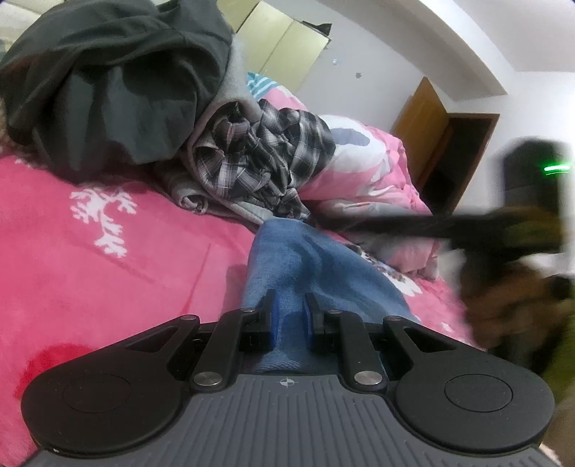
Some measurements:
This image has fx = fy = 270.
Prompt: The plaid shirt at (258, 158) is how far from the grey garment at (235, 78), in inches?
Response: 5.1

Prompt: The pink bedspread at (105, 273) is how far from the dark jacket at (117, 82), in inches?
Response: 8.0

Prompt: The pink quilt at (370, 172) is how far from the point at (256, 7), in inches?
Response: 79.5

Prompt: The point at (244, 36) is how far from the point at (191, 211), in inches?
Response: 83.4

Prompt: The point at (193, 459) is how far from the point at (70, 298), in inches?
Response: 5.0

Prompt: The point at (380, 59) is how far from the point at (315, 6), in inches?
Response: 34.8

Prompt: How far away does the point at (193, 459) sit from the point where this was shot, in inches?
Response: 1.3

Prompt: Quick sanity check: the pink bedspread at (105, 273) more than 2.4 in out from the camera?
Response: yep

